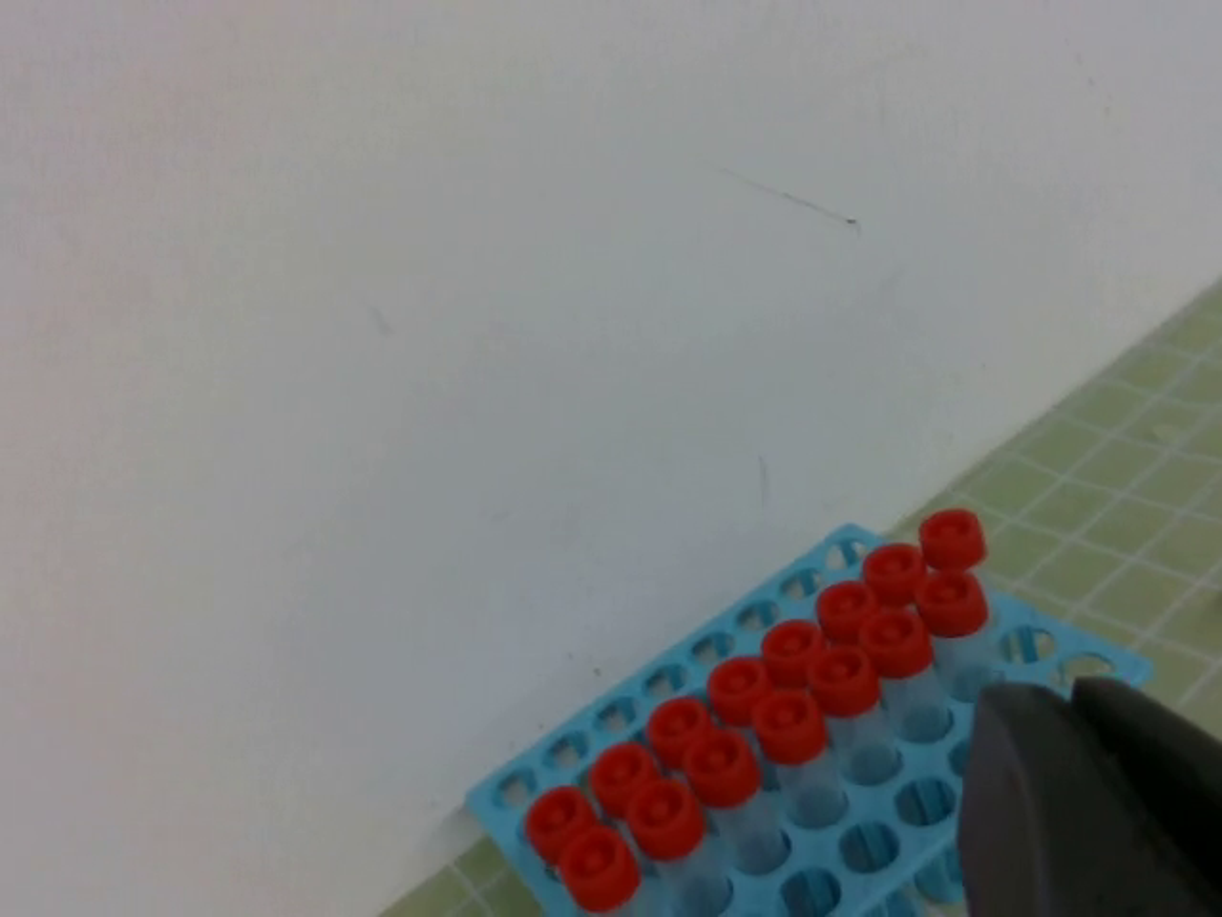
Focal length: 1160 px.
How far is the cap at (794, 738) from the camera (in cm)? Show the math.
Actual size ≈ 2.9 cm
Opposite edges: (773, 696), (806, 761)
Size in the image = √((806 − 773)² + (761 − 696)²) = 73 px
Distance from the camera = focal length × actual size ÷ size in the image = 1160 × 2.9 ÷ 73 = 46.1 cm
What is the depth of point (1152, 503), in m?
0.627
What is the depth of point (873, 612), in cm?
50.2
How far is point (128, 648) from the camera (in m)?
0.503
